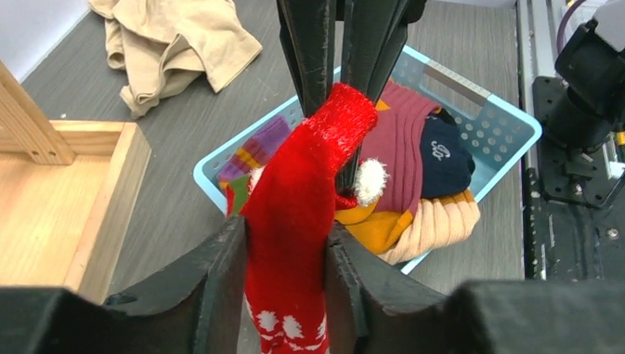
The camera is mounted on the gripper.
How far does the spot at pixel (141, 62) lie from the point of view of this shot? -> around 55.8 centimetres
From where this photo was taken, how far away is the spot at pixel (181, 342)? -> around 5.3 centimetres
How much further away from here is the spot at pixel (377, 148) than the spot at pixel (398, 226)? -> around 5.6 centimetres
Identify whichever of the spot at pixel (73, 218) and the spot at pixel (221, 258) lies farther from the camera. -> the spot at pixel (73, 218)
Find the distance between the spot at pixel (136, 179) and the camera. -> around 45.5 centimetres
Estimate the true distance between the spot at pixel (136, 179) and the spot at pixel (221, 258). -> around 40.2 centimetres
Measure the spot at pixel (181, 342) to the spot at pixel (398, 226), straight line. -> around 29.3 centimetres
